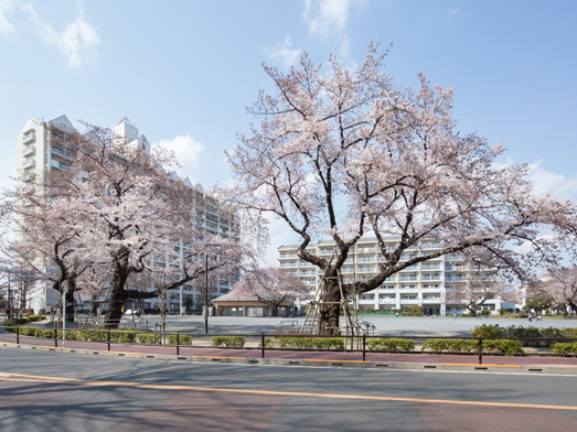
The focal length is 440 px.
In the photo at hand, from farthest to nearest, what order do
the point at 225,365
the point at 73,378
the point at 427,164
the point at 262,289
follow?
the point at 262,289, the point at 427,164, the point at 225,365, the point at 73,378

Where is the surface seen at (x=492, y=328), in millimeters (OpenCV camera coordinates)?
(9294, 5153, 20037)

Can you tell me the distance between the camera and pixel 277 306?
6992cm

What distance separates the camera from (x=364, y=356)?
43.0ft

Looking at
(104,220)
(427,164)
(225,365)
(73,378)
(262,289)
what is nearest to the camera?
(73,378)

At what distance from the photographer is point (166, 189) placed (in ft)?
89.2

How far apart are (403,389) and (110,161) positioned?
969 inches

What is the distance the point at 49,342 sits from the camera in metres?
20.3

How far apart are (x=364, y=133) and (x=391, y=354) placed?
1045 centimetres

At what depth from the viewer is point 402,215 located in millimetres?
21329

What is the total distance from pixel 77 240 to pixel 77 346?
10998 millimetres

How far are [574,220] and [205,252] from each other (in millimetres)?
19164

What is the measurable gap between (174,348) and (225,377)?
7091 millimetres

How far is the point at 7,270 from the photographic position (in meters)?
39.2

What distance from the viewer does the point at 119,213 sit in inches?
938

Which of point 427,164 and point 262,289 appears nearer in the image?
point 427,164

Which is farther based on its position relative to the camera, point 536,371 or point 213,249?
point 213,249

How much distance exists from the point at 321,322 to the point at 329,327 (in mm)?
519

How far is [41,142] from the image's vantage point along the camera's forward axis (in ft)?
230

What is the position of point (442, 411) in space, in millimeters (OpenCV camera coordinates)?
(2521, 3200, 7166)

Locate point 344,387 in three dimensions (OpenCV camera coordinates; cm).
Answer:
(118, 362, 920)

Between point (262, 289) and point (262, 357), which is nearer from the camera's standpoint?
point (262, 357)

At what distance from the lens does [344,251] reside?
71.1 ft
